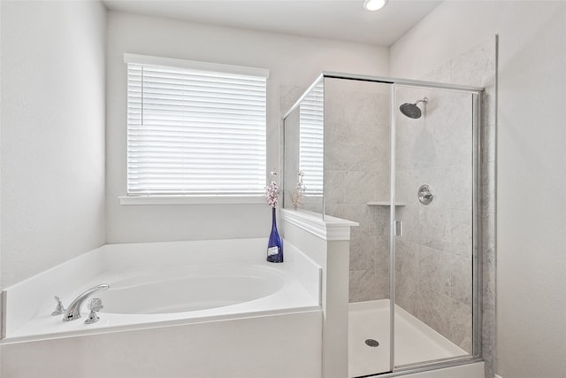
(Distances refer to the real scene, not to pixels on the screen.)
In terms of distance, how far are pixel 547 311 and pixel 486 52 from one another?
1.44 metres

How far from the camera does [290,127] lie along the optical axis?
2203 mm

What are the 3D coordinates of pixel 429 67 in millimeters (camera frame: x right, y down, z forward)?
(1124, -930, 2160)

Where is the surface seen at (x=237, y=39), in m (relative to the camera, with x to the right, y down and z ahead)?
(-0.37, -1.23, 2.31)

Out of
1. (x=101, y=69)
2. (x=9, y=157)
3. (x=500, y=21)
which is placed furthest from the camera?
(x=101, y=69)

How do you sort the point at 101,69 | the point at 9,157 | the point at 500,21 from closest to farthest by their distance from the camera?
the point at 9,157, the point at 500,21, the point at 101,69

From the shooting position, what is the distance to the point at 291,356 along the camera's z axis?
4.61ft

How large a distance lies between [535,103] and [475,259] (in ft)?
2.98

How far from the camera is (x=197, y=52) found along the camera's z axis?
2236mm

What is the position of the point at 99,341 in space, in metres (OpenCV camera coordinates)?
(-0.80, 0.66, 1.22)

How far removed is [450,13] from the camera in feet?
6.43

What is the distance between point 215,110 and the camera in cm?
226

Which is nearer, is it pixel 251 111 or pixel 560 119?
pixel 560 119

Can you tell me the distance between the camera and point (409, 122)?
5.69 ft

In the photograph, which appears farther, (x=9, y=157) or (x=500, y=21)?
(x=500, y=21)

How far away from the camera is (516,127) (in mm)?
1516

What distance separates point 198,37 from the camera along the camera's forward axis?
224 centimetres

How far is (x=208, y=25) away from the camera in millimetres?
2262

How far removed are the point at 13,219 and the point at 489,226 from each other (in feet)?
7.87

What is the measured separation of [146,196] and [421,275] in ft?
6.58

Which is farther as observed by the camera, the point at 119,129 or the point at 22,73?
the point at 119,129

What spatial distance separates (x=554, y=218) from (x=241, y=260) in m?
1.93

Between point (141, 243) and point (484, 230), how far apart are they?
234cm
